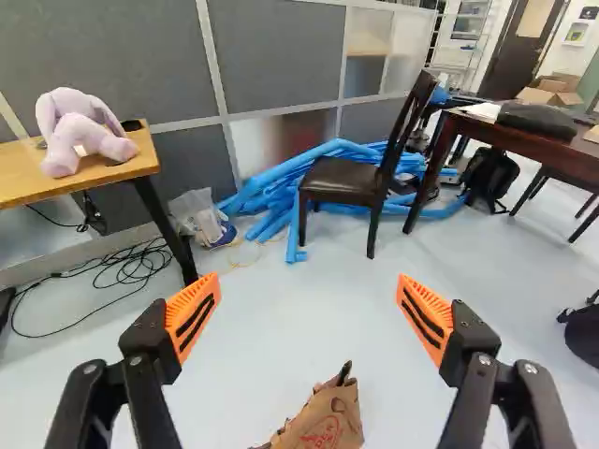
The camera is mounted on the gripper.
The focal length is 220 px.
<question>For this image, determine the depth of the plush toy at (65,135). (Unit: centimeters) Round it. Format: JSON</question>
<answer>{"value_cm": 61}</answer>
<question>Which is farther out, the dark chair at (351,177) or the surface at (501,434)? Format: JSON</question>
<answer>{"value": "dark chair at (351,177)"}</answer>
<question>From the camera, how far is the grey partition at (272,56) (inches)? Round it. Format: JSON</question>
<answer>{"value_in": 47}</answer>
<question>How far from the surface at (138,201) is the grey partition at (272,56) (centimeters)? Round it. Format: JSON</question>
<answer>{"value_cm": 111}</answer>
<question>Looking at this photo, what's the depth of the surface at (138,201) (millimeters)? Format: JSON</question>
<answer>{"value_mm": 1277}</answer>
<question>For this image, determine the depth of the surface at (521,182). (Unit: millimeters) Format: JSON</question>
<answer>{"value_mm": 2093}</answer>
